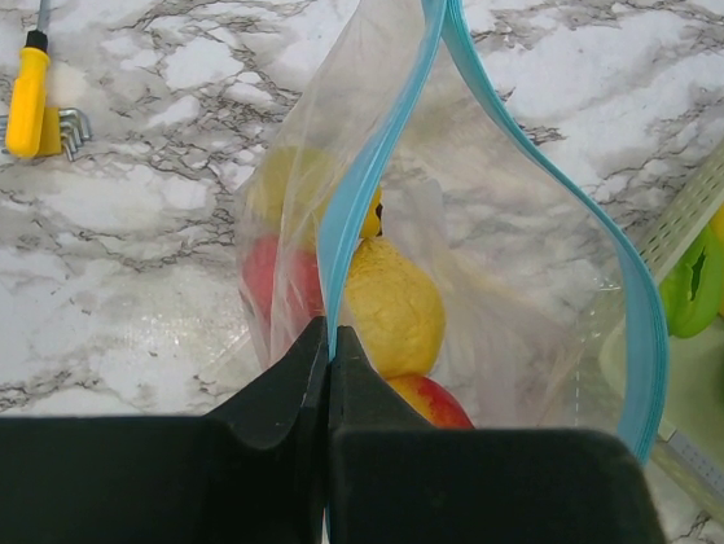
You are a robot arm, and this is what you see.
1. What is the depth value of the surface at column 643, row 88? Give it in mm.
433mm.
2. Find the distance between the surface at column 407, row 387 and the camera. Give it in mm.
253mm.
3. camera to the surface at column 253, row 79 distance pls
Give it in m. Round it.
0.39m.
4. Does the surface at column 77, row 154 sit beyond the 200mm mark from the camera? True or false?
True.
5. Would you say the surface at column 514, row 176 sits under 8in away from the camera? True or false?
False.
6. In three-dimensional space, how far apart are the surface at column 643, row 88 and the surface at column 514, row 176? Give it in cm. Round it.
15cm.
